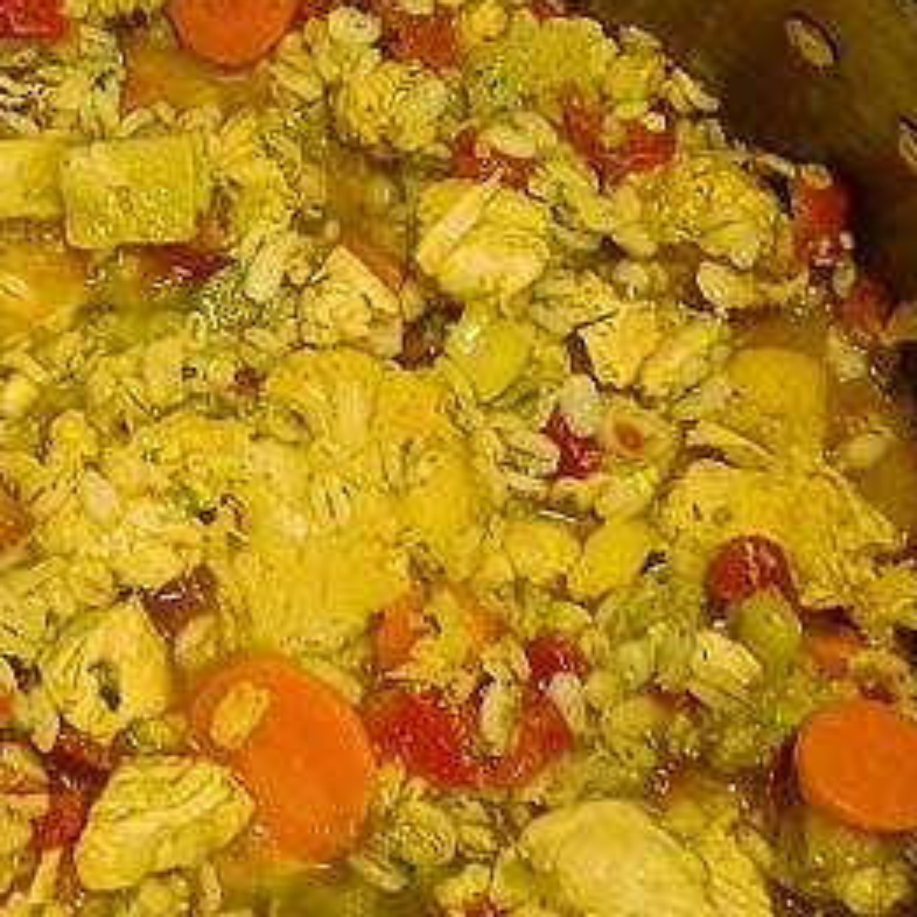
**Question:** How far are the carrot slice at [292, 754] and the chicken chunk at [638, 897] from each other (m)?
**Answer:** 0.052 meters

**Question:** What is the longest measurement of the carrot slice at [292, 754] (m)?
**Answer:** 0.031 meters

